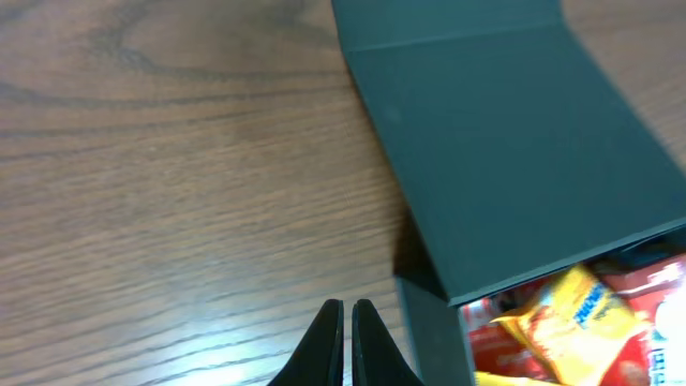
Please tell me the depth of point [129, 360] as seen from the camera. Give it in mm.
215 mm
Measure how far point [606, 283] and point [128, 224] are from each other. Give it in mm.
304 mm
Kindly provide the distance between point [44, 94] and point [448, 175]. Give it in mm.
247 mm
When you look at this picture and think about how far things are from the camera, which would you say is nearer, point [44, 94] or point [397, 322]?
point [44, 94]
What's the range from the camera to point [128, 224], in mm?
216 mm
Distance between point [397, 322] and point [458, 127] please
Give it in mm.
148 mm
